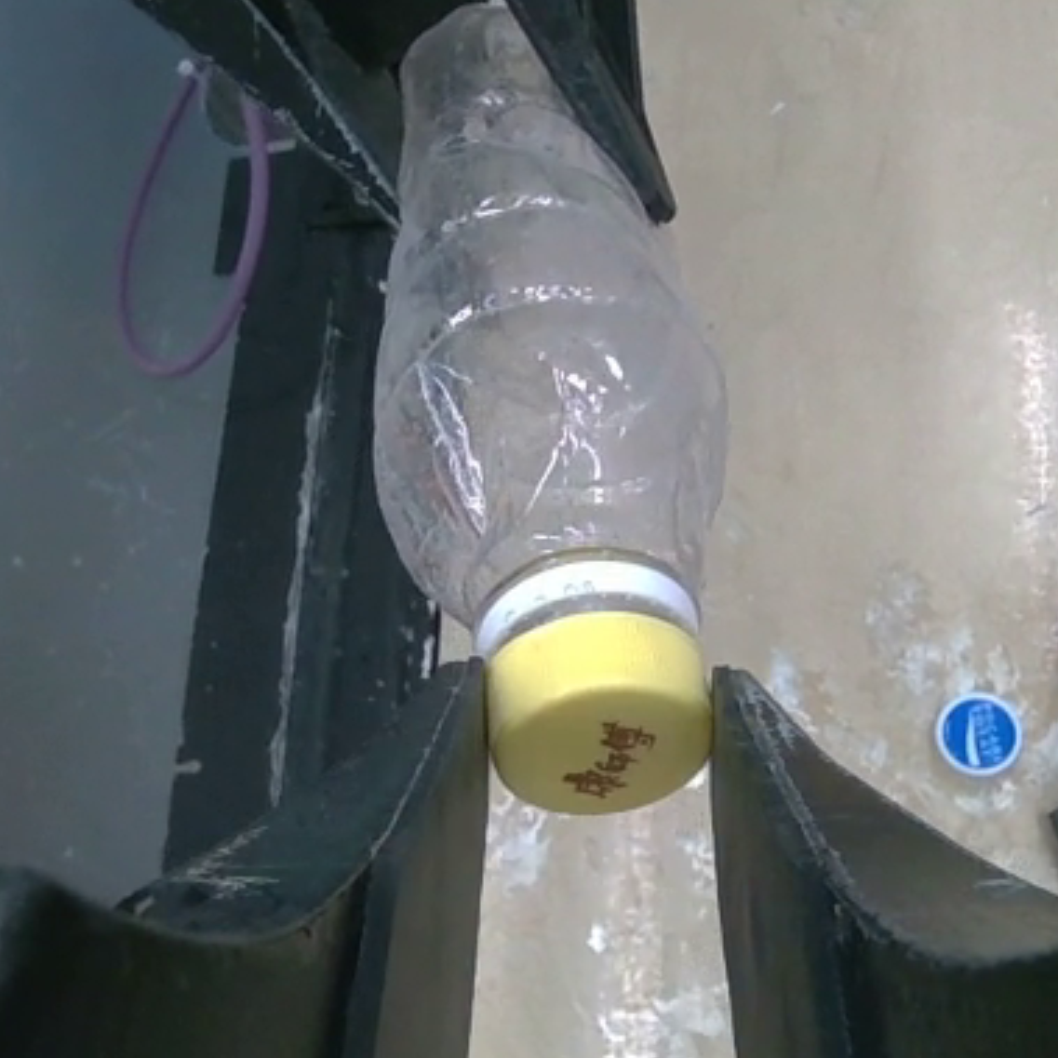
Would the left-right distance between the blue cap seen at x=978, y=738 and the bottle seen at x=551, y=403 start shrinking if the blue cap seen at x=978, y=738 rolled toward the right of the picture?
Answer:
no
To drag a cursor across this photo from the blue cap seen at x=978, y=738 to the yellow cap seen at x=595, y=696, which way would you move the mouse, right or left?
Answer:
left
Moving at the same steady speed straight from the camera, which could the gripper reach first, the blue cap seen at x=978, y=738 or the yellow cap seen at x=595, y=696?
Answer:
the yellow cap
